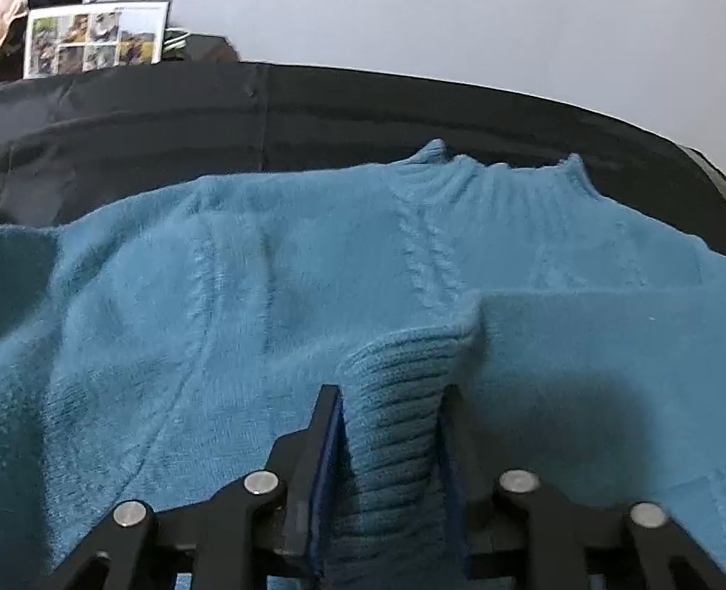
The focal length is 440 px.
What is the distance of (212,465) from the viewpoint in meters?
0.13

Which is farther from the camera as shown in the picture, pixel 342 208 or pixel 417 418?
pixel 342 208

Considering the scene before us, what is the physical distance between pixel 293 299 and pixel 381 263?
0.04 meters

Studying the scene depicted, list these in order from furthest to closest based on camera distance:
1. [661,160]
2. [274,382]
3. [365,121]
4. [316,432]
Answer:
[661,160] > [365,121] > [274,382] > [316,432]

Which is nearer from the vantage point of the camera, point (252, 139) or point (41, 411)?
point (41, 411)

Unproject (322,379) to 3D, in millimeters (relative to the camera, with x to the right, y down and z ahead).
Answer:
(-14, 29, 152)

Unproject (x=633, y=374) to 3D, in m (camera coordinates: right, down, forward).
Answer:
(0.104, 0.031, 0.146)

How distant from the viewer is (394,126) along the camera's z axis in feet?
0.91

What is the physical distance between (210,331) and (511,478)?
11.9 cm

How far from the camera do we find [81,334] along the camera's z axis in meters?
0.14

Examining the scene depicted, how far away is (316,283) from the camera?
0.593 feet

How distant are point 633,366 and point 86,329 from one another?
0.21 meters

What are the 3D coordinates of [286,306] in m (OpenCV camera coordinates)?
(-0.030, 0.004, 0.170)

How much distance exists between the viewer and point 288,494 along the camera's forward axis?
2.94 inches

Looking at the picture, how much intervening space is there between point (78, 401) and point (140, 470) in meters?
0.03

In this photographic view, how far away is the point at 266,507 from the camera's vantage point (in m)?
0.07

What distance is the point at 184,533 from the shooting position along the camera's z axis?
0.07 metres

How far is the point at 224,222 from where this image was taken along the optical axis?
0.611 feet

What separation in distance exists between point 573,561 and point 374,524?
50 millimetres

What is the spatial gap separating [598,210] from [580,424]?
0.18 meters

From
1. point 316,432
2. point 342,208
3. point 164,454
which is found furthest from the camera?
point 342,208

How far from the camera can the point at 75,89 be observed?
0.811ft
